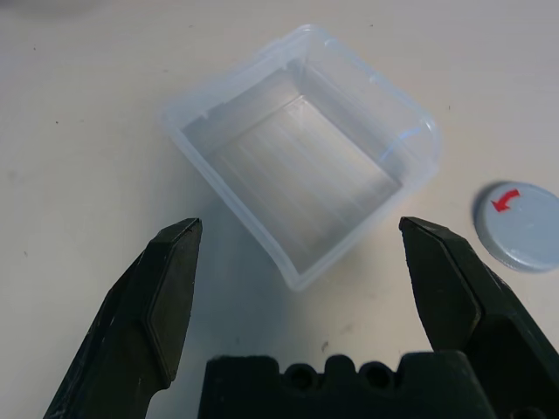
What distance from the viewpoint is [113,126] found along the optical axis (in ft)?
0.765

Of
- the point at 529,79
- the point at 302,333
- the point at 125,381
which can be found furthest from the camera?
the point at 529,79

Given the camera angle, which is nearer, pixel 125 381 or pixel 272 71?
pixel 125 381

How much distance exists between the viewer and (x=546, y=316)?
0.566 feet

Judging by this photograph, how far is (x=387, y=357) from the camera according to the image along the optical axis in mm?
167

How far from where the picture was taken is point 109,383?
0.068 meters

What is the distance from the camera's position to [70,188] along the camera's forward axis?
0.698 feet

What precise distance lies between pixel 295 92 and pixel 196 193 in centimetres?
9.9

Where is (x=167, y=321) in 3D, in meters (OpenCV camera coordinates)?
(-0.028, 0.029, 0.089)

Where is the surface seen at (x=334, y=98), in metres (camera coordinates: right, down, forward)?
(0.040, -0.074, 0.229)

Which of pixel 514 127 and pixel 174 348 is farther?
pixel 514 127

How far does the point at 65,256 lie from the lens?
19.4 centimetres

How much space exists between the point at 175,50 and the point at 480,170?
0.756 ft

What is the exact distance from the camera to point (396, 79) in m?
0.238

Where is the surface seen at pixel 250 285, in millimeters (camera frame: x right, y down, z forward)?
(-13, 41, 184)

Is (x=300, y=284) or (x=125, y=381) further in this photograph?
(x=300, y=284)

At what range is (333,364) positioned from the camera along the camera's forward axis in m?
0.064

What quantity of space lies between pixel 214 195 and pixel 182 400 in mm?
110

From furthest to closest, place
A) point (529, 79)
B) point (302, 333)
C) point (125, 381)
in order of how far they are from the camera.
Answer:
point (529, 79) > point (302, 333) > point (125, 381)

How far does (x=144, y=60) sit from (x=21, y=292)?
0.588ft

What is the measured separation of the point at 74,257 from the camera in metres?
0.193

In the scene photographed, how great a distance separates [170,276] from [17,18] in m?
0.318

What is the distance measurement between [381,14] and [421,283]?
9.53 inches
